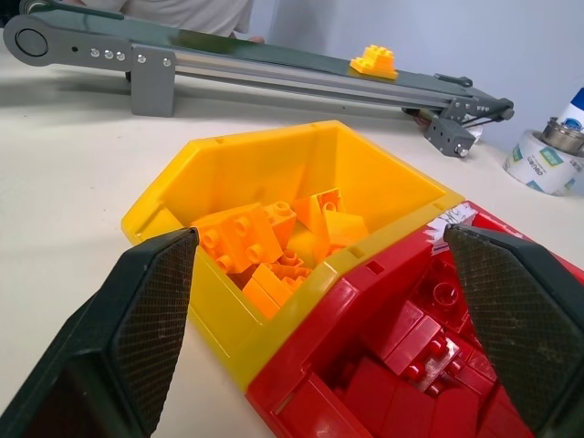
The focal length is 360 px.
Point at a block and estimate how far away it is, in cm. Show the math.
Position in the image: (376, 63)
Edges: (373, 75), (378, 47)
Size in the image = √((378 − 373)² + (75 − 47)²) = 28 px
Real size ≈ 4.3 cm
Distance from the camera = focal length × real size / size in the image = 360 × 4.3 / 28 = 55.3 cm
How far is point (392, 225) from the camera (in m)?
0.195
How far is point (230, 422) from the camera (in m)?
0.151
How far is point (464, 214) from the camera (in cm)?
22.3
